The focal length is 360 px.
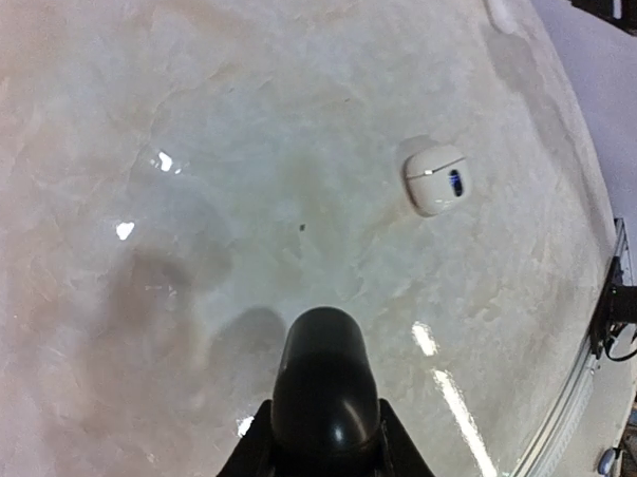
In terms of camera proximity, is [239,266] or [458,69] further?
[458,69]

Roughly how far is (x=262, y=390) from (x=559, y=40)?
680mm

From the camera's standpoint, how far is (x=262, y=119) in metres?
0.19

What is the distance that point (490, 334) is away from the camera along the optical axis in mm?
277

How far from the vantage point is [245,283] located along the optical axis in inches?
7.01

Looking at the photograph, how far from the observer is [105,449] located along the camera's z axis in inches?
5.26

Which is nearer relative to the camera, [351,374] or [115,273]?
[351,374]

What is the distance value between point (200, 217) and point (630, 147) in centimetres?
70.3

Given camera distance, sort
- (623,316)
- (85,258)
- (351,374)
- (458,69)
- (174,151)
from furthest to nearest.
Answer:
(623,316) → (458,69) → (174,151) → (85,258) → (351,374)

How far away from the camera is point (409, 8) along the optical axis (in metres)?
0.26

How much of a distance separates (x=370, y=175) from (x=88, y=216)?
6.37 inches

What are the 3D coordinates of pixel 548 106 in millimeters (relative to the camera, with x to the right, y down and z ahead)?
(304, -174, 385)

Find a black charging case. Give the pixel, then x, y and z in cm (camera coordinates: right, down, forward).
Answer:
[324, 387], at (0.1, 3.2, 7.2)

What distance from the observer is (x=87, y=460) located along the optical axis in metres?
0.13

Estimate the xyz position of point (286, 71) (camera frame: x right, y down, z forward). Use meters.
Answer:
(-0.019, -0.099, 0.197)

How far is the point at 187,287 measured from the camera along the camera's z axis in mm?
163

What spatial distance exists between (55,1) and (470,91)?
1.064 ft

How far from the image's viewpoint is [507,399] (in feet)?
0.95
